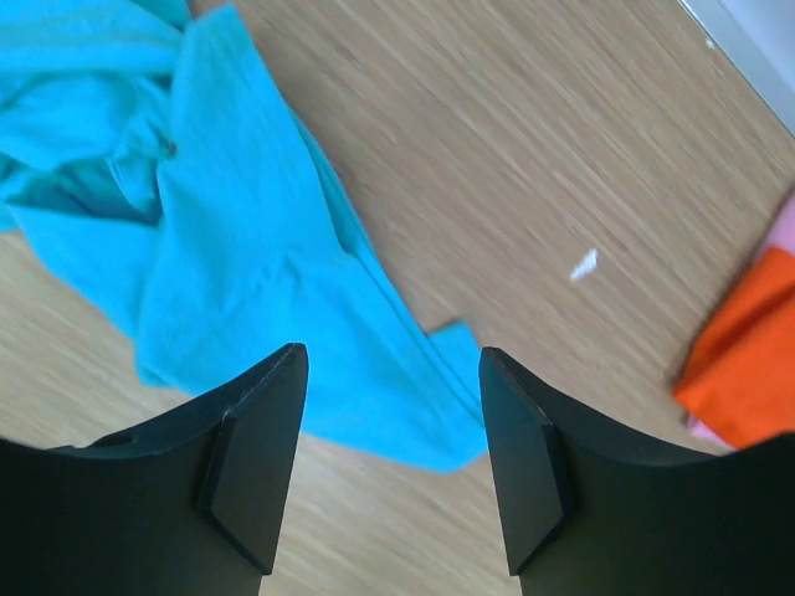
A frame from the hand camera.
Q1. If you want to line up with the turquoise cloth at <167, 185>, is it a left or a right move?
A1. left

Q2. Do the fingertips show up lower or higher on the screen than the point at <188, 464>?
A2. higher

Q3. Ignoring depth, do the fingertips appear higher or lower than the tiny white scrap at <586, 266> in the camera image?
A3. lower

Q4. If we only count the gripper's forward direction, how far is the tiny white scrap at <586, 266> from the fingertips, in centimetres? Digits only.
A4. 17.5

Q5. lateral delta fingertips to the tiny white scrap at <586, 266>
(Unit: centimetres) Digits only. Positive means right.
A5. 14.5

